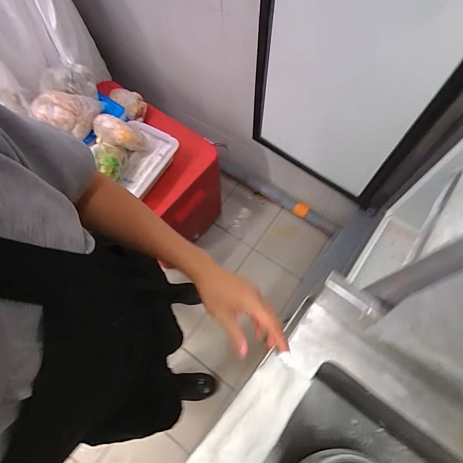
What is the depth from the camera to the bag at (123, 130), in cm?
95.4
